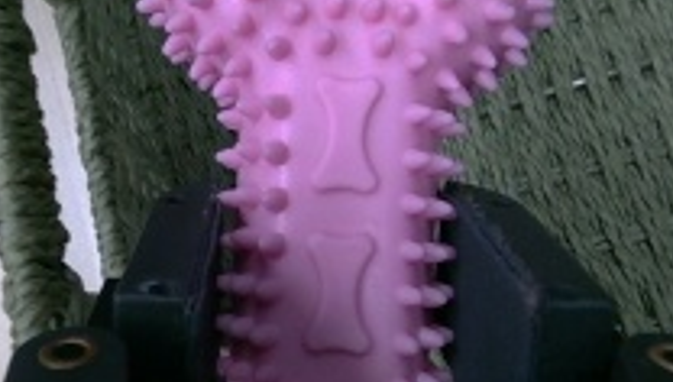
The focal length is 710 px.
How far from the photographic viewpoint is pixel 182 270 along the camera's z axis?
7.2 cm

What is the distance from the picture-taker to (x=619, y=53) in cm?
23.6

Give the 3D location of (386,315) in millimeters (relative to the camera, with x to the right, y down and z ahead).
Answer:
(5, 13, 77)

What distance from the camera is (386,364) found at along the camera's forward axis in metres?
0.077

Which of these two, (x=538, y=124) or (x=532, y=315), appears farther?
(x=538, y=124)

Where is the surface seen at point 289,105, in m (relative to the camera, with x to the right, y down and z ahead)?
(-0.005, -0.010, 0.079)

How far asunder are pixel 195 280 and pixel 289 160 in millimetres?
17

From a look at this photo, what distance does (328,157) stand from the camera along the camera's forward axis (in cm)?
7.8

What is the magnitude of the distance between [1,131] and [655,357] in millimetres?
109

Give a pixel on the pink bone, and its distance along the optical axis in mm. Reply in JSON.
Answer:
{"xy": [347, 150], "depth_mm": 78}

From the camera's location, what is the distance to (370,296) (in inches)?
3.05

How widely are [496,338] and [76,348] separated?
0.044m

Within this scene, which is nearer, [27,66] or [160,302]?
[160,302]

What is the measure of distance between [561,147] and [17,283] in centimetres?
17.3

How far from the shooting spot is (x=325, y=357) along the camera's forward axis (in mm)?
77

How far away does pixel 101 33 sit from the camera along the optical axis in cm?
20.1

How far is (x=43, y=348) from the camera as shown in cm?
6.4

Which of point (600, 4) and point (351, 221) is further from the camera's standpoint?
point (600, 4)
